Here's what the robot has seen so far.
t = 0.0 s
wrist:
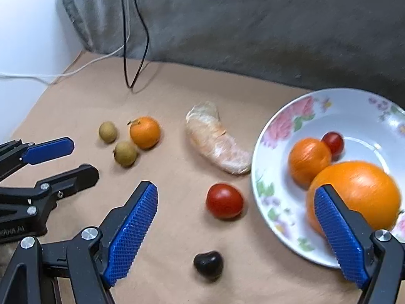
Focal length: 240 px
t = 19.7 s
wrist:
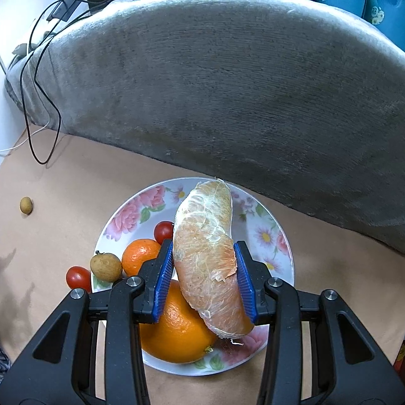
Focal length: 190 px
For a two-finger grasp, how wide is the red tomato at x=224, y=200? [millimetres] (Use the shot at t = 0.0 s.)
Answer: 33mm
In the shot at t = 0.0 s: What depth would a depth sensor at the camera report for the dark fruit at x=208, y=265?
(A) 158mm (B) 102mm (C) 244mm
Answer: (A) 158mm
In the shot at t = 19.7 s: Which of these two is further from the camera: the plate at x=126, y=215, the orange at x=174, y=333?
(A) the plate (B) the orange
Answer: (A) the plate
